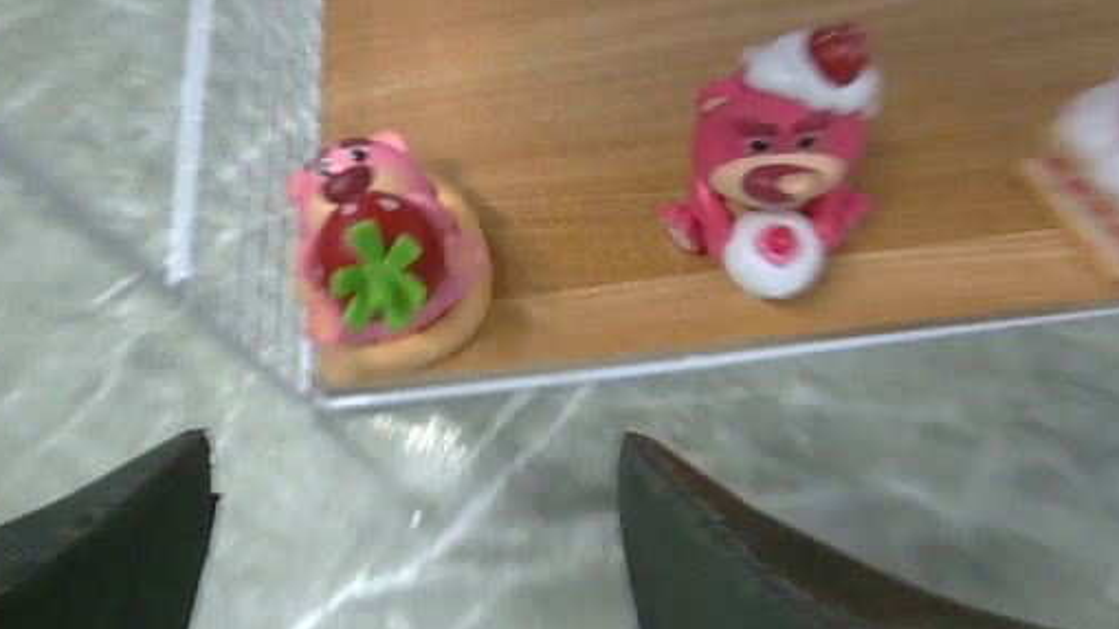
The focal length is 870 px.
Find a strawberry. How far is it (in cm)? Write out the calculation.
Location: (834, 45)
Edge pixels: (834, 24), (845, 85)
Span in the image = sqrt((845 - 834)^2 + (85 - 24)^2) = 62 px
Real span ≈ 1.2 cm
Depth = focal length * real span / span in the image = 870 * 1.2 / 62 = 16.8 cm
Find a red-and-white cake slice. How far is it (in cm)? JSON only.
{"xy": [1078, 174], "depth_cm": 19.7}
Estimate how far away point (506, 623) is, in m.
0.225
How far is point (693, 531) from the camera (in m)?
0.103
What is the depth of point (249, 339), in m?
0.270
